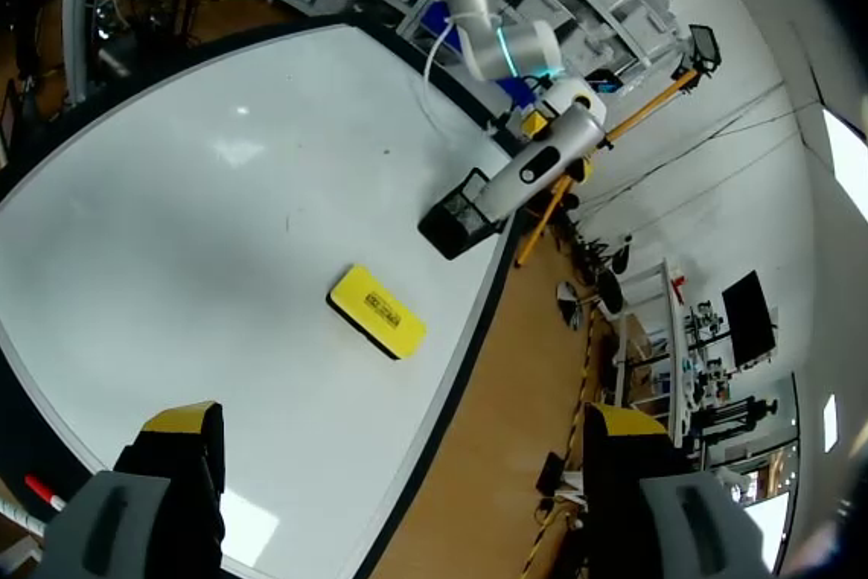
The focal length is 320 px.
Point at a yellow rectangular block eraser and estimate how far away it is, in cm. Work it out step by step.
Position in the image: (357, 297)
Edge pixels: (340, 280), (416, 348)
Size in pixels = √((416 - 340)² + (348 - 280)²) = 102 px
True size ≈ 11.0 cm
Depth = focal length × true size / size in pixels = 320 × 11.0 / 102 = 34.5 cm
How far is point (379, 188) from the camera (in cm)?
44.4
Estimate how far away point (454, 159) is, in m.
0.577
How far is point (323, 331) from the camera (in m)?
0.323
